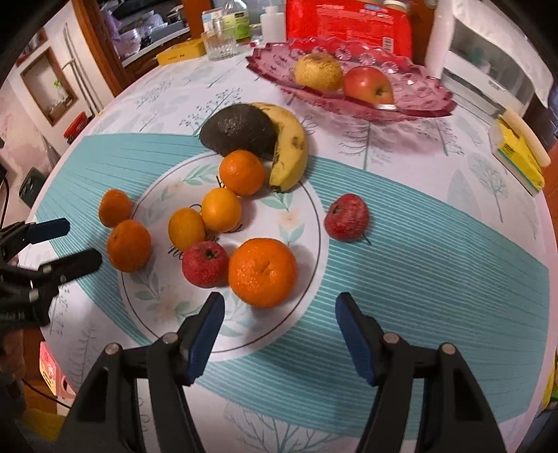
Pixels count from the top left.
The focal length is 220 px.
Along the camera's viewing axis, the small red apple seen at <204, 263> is 0.133 m out.
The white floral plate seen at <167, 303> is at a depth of 0.153 m.
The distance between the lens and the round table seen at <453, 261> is 0.149 m.
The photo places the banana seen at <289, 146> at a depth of 0.173 m.
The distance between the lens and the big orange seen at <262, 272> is 0.121 m.
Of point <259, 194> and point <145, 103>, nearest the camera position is point <259, 194>.
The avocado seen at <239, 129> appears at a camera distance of 0.165 m.
